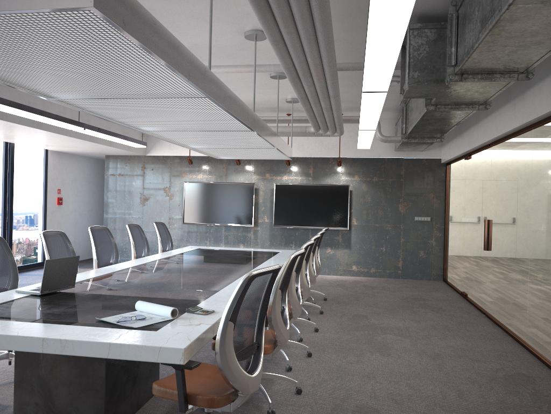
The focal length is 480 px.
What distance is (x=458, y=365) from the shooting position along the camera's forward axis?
15.1ft

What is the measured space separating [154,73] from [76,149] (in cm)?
766

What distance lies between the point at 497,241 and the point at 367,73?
13.2 feet

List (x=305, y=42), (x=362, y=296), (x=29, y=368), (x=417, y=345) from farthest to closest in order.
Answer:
(x=362, y=296) → (x=417, y=345) → (x=305, y=42) → (x=29, y=368)

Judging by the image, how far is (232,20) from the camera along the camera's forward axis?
15.9 ft

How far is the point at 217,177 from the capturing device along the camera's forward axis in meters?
10.7

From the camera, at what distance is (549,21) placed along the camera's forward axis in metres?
2.95

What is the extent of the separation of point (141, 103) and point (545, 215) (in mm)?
4042

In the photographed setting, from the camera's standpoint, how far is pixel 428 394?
3866 millimetres

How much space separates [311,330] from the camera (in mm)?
5757

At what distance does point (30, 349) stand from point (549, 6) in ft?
11.4

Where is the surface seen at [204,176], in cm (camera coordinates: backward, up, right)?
(-1071, 69, -159)

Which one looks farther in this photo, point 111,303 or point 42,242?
point 42,242

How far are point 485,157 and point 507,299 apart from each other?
87.6 inches

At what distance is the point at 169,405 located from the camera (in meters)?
3.54

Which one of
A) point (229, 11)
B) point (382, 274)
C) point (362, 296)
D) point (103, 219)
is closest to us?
point (229, 11)

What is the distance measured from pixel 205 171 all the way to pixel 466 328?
6563 millimetres

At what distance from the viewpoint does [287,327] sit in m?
3.73

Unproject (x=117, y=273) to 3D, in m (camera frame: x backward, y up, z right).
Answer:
(-4.98, -0.69, -1.65)

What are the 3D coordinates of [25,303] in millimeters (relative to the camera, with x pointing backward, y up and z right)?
(-3428, -694, -1796)

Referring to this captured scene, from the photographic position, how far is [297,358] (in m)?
4.68

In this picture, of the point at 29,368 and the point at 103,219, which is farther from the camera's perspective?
the point at 103,219

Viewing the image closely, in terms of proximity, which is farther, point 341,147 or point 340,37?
point 341,147
